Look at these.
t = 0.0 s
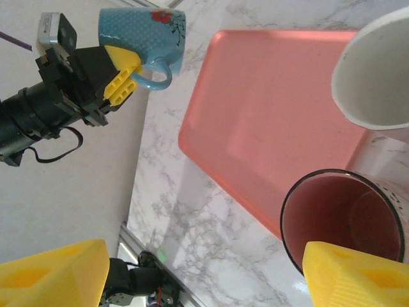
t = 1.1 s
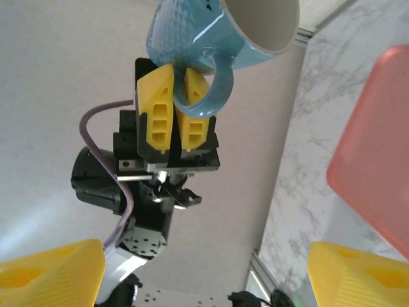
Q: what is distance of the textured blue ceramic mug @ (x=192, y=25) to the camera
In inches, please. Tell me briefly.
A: The distance from the camera to the textured blue ceramic mug @ (x=192, y=25) is 6.0 in.
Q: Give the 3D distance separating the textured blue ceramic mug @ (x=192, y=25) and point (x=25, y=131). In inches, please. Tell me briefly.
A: distance from the textured blue ceramic mug @ (x=192, y=25) to point (x=25, y=131) is roughly 30.7 in
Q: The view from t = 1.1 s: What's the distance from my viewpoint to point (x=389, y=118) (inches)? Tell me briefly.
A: The depth of point (x=389, y=118) is 16.0 in.
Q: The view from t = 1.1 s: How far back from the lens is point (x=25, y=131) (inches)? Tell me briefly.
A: From where the picture was taken, point (x=25, y=131) is about 28.9 in away.
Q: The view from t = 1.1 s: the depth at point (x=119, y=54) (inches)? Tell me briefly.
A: Along the camera's viewing axis, point (x=119, y=54) is 29.9 in out.
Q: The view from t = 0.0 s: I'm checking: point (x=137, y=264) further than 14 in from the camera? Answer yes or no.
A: yes
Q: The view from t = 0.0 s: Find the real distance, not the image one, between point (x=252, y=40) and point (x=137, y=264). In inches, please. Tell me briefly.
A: The segment joining point (x=252, y=40) and point (x=137, y=264) has a length of 22.3 in.
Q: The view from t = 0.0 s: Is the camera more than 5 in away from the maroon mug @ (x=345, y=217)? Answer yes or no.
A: yes
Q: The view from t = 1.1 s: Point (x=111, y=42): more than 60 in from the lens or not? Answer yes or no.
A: no
